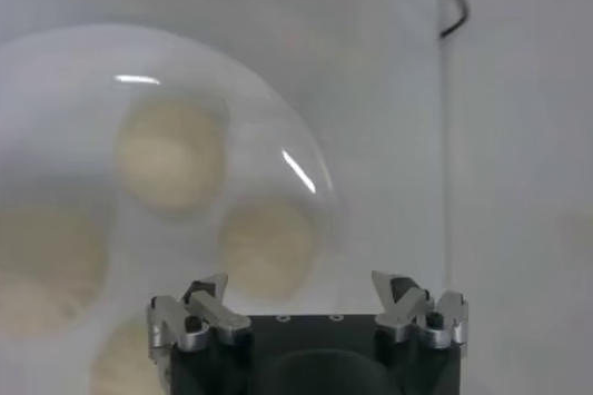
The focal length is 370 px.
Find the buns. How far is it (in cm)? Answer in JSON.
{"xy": [264, 246], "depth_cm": 30.9}
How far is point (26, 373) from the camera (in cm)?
22.7
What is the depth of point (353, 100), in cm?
37.7
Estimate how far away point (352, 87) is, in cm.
37.8
